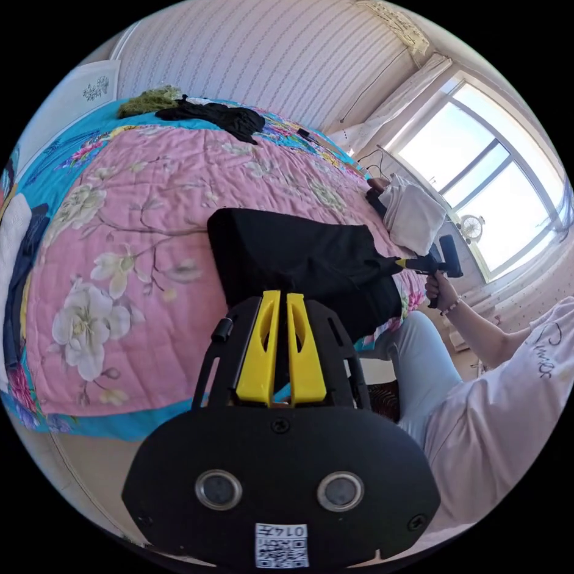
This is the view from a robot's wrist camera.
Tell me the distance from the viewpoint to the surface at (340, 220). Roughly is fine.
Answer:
61 centimeters.
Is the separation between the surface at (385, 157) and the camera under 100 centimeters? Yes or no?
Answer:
No.
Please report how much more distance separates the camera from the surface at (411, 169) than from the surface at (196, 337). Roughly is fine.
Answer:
146 centimeters.
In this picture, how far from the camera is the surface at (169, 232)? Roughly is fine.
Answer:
26 centimeters.
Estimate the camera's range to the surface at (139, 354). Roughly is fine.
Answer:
17 centimeters.
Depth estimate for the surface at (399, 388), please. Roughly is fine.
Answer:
44 centimeters.
